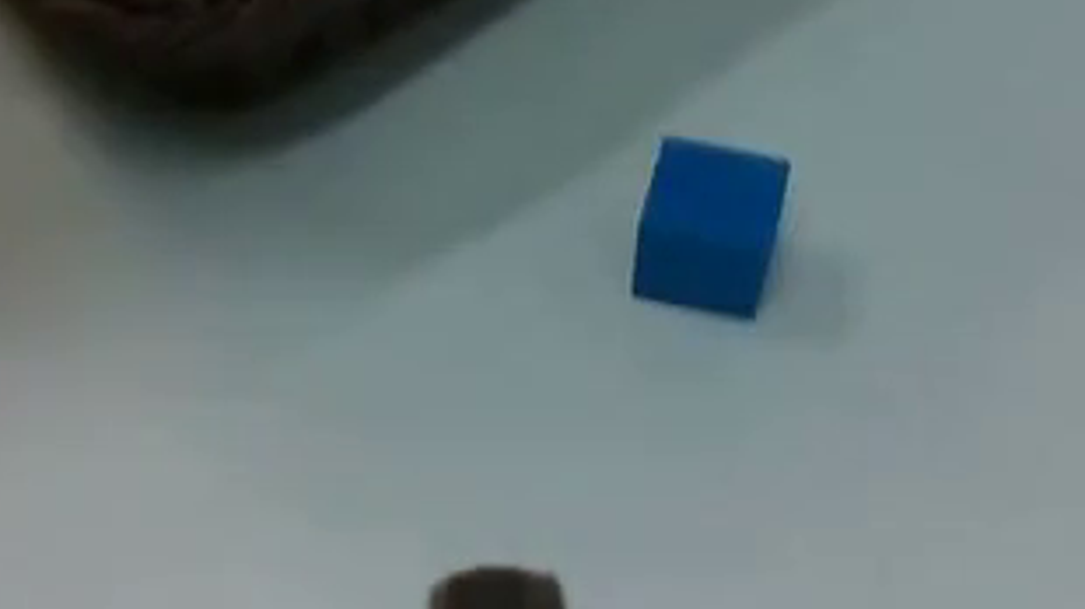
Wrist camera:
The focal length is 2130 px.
**Tell me how wide the small blue block at pixel <712, 222> is. Measure in inches. Just the number.**
1.1

**What distance is the small blue block at pixel <712, 222> from the camera at (inches)? Just the number.**
18.2

